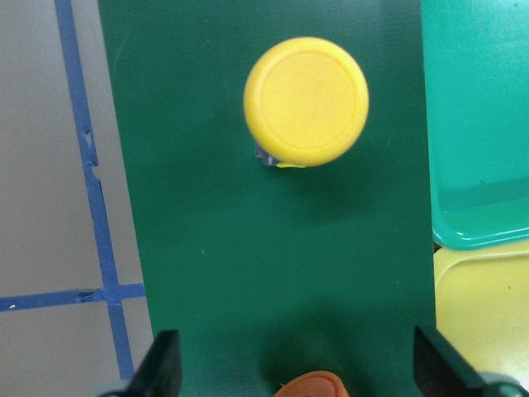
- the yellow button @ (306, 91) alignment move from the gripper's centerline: 0.002 metres right / 0.097 metres up
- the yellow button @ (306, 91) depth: 0.128 metres
